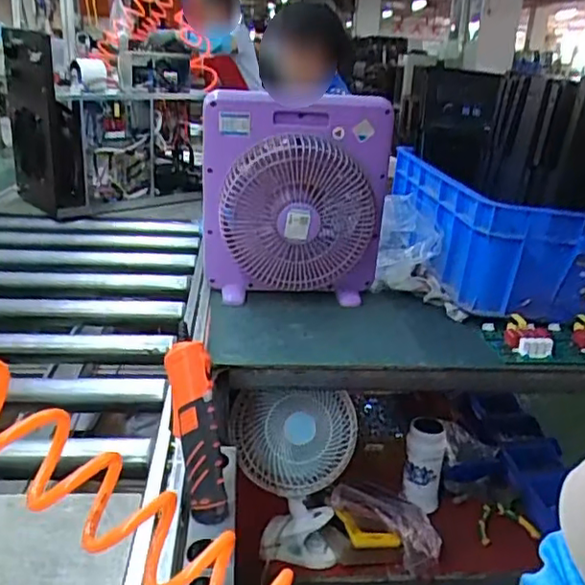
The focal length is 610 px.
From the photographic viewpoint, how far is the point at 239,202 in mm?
983

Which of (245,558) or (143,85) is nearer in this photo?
(245,558)

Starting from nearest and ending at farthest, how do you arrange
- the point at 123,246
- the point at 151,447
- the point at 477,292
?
the point at 151,447 < the point at 477,292 < the point at 123,246

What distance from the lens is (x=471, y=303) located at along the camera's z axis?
1050mm

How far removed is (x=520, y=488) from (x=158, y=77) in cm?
129.6

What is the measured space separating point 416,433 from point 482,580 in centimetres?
27.0

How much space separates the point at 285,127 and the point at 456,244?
0.376m

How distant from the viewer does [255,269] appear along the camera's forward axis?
1054 mm

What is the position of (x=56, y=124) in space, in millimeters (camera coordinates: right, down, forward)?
(-577, -411, 1498)

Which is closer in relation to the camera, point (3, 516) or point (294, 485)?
point (3, 516)

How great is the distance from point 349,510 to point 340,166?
23.45 inches

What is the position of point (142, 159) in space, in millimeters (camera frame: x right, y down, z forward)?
(-407, -360, 1663)

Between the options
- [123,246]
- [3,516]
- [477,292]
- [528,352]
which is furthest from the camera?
[123,246]

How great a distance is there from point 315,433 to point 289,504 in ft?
0.606

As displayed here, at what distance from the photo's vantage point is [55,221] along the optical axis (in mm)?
1571

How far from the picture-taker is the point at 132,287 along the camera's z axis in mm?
1262

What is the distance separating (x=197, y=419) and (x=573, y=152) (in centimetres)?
71.8

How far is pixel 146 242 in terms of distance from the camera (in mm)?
1492

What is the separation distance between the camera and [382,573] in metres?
1.057

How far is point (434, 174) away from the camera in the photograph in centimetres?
124.7

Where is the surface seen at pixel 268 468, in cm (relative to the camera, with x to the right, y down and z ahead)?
(-4.0, 28.9, 100.9)

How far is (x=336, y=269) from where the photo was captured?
41.70 inches
